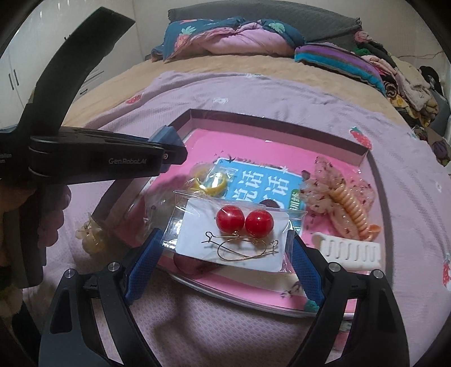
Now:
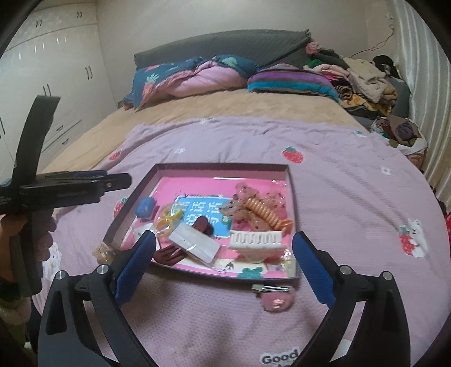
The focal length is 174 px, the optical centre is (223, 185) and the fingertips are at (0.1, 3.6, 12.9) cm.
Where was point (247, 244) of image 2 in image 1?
[342, 261]
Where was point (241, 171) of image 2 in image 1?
[310, 141]
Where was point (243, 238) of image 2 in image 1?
[338, 250]
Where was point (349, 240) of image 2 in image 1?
[415, 260]
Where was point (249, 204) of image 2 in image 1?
[341, 193]
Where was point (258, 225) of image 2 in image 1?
[348, 228]
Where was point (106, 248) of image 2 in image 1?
[96, 228]
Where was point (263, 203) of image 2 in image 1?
[354, 195]
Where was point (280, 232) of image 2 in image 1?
[378, 245]
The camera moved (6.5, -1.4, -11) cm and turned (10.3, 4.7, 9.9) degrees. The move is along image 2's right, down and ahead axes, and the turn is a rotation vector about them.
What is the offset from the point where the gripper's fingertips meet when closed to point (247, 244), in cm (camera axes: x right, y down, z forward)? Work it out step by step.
Same point in image 1: (342, 261)
Lens distortion: too large to triangulate
Depth ≈ 21.0 cm
Right of the camera ≈ 2.9 cm
Down from the camera ≈ 7.5 cm
Offset = (right, down, depth) − fingertips = (2.9, 7.5, 21.0) − (0.1, 3.6, 12.9) = (2.8, 3.9, 8.1) cm
Between the fingers? no
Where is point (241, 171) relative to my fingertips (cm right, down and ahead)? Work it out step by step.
Same point in image 1: (310, 141)
Lens distortion: too large to triangulate
Depth ≈ 35.7 cm
Right of the camera = (x − centre x) × depth ÷ focal length = (241 − 223) × 35.7 ÷ 174 = 3.7 cm
Down from the camera = (y − centre y) × depth ÷ focal length = (171 − 185) × 35.7 ÷ 174 = -2.9 cm
Offset = (right, down, depth) − fingertips = (3.7, -2.9, 35.7) − (0.1, 3.6, 12.9) = (3.6, -6.5, 22.8) cm
Between the fingers? no
